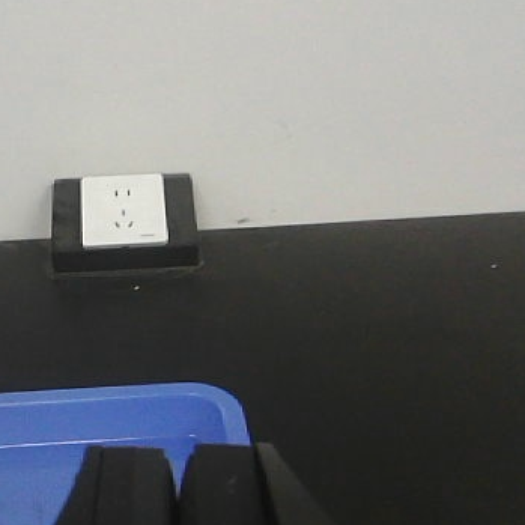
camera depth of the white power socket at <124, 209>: 770 mm
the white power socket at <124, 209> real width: 87 mm
